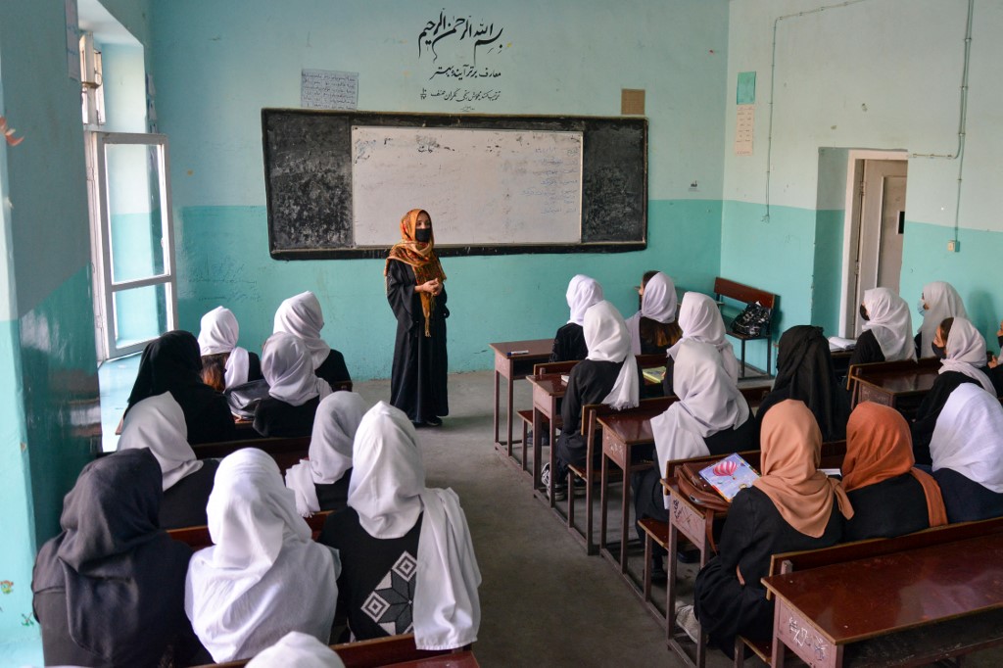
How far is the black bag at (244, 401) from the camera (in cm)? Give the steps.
Edge pixels: (227, 403), (269, 386)
Actual size ≈ 23.2 cm
Size in the image = √((269 - 227)² + (403 - 386)²) = 45 px
Focal length ≈ 860 px
Distance = focal length · actual size / size in the image = 860 · 23.2 / 45 = 443.4 cm
